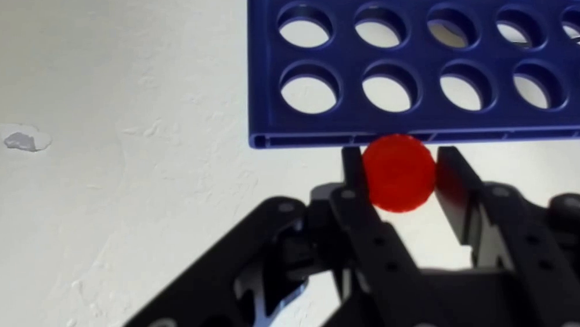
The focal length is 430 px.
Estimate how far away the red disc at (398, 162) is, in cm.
16.0
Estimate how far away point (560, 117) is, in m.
0.18
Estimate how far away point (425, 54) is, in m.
0.19
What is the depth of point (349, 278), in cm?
10.5
